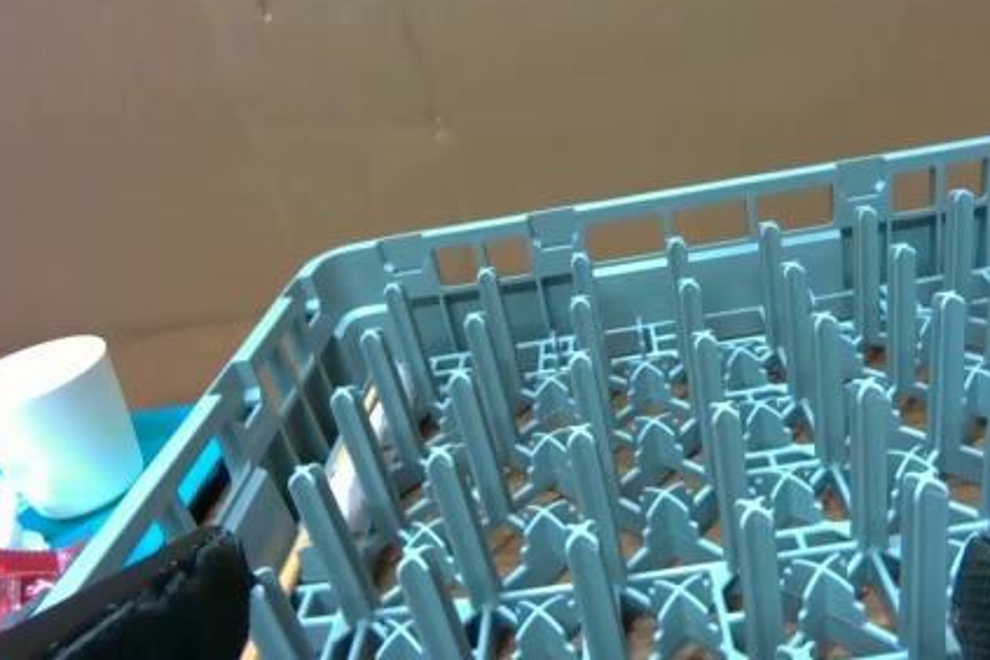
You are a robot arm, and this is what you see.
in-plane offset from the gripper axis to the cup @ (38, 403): 28.9 cm left, 14.0 cm down
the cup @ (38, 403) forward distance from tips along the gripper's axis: 25.2 cm
